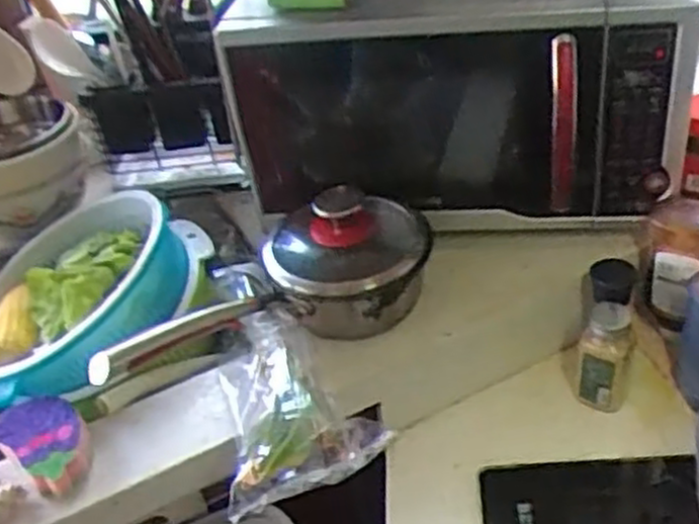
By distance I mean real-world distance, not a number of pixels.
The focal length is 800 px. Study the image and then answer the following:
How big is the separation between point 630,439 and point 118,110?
716 millimetres

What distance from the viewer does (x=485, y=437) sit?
2.773 feet

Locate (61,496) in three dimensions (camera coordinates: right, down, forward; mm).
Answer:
(-258, 210, 731)

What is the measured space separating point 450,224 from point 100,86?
47.2 cm

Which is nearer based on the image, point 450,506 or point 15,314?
point 450,506

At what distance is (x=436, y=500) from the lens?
80.4 cm

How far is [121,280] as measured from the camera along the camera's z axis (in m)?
0.87

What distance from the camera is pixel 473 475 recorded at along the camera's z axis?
818 mm

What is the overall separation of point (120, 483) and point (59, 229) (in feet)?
1.34

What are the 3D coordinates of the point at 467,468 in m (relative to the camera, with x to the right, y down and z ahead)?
(0.122, 0.214, 0.824)

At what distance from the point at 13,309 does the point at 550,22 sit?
649 mm

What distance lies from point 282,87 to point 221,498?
1.863 feet

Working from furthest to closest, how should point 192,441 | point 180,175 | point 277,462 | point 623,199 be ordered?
point 180,175 → point 623,199 → point 192,441 → point 277,462

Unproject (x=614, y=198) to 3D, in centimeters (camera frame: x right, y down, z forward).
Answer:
(29.4, -7.0, 87.5)

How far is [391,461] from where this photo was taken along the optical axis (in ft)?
2.76

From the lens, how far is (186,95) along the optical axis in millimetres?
1047

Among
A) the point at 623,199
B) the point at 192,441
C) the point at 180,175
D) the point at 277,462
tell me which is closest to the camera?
the point at 277,462

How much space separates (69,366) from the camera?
2.721 feet

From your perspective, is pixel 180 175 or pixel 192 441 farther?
pixel 180 175

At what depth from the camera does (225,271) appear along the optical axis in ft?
2.86

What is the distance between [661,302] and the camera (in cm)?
88.3

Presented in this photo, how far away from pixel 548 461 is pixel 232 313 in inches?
14.12
